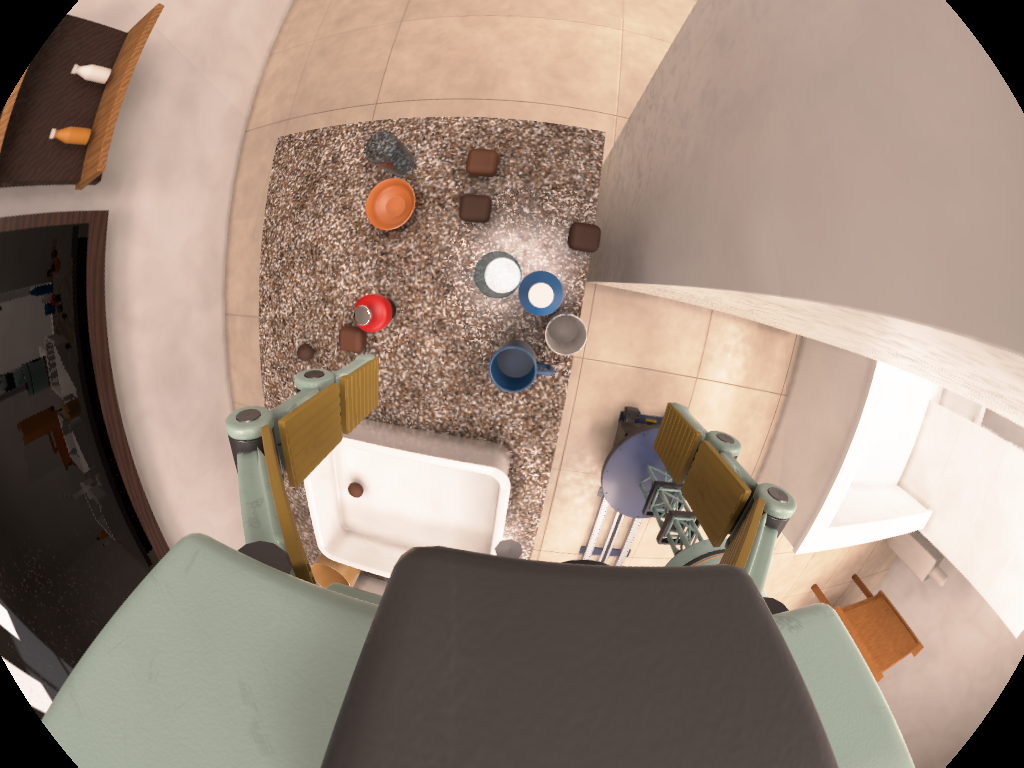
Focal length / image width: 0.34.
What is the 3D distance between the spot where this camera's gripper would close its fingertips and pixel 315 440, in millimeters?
116

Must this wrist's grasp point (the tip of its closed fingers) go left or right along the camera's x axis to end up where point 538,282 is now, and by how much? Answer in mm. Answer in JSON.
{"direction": "right", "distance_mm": 32}

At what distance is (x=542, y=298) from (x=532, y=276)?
7.4 cm

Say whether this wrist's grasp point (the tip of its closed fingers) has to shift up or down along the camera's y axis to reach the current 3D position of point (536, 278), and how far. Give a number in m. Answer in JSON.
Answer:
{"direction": "up", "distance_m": 0.167}

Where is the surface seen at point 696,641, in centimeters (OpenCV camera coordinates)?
(1.2, 1.7, 1.7)

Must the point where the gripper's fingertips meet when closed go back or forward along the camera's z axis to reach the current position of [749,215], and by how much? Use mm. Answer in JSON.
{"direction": "forward", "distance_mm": 65}

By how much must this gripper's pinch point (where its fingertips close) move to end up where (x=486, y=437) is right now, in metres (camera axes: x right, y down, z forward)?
(-0.064, 0.111, 0.590)

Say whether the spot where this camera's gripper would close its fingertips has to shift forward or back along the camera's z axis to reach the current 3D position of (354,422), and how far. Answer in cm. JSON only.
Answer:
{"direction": "back", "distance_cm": 3.0}

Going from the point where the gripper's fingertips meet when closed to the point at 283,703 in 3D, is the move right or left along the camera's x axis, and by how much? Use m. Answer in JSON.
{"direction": "left", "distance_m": 0.030}

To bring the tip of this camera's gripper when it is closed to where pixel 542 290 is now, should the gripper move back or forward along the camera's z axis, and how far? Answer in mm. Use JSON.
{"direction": "forward", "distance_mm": 246}

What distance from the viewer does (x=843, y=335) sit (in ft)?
1.216

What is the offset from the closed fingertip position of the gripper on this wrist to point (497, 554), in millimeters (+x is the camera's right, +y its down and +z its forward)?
(-7, 2, -178)

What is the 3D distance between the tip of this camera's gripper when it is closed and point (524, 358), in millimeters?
528

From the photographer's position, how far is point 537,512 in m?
0.847

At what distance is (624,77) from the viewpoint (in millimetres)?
1170

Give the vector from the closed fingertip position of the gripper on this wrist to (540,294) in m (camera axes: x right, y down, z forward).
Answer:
(0.032, -0.131, 0.247)

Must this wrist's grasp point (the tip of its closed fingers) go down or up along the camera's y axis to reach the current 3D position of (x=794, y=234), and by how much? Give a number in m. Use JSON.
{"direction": "up", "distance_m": 0.135}

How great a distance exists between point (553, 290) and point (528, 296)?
5.6cm

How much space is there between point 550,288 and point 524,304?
0.271 ft

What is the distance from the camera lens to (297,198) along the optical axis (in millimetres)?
658
